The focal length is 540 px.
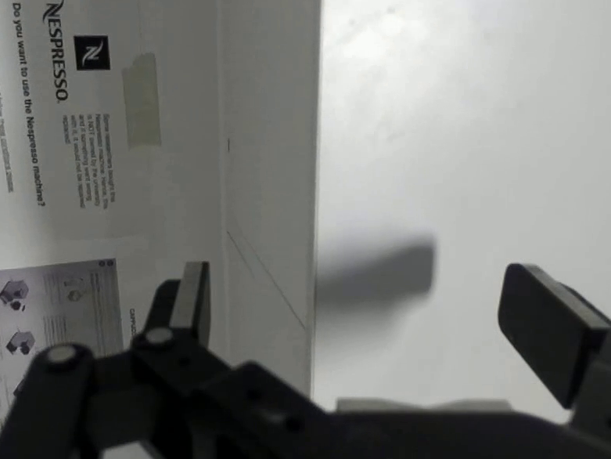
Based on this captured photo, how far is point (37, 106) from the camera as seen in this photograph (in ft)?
1.250

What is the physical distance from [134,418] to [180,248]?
0.352 metres

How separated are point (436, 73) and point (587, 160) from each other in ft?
0.215

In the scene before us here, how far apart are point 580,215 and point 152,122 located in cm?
31.6

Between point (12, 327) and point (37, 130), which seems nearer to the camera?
point (37, 130)

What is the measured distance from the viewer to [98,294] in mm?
440

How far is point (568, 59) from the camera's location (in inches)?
7.04

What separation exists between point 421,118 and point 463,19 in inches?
1.22

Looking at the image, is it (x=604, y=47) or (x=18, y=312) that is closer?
(x=604, y=47)

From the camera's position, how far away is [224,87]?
16.36 inches

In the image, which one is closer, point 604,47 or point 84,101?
point 604,47

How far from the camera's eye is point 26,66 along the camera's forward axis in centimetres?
37.1

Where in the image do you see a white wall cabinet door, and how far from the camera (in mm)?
[506,104], 177 mm

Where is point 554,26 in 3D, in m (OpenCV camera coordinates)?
(0.076, -0.063, 0.174)

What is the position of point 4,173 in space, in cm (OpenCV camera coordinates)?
(-23.0, -4.3, 38.7)

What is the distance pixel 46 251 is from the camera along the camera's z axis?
0.415 metres

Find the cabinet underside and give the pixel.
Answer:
(267,168)

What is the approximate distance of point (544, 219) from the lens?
0.194 metres

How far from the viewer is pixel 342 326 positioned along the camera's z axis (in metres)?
0.181
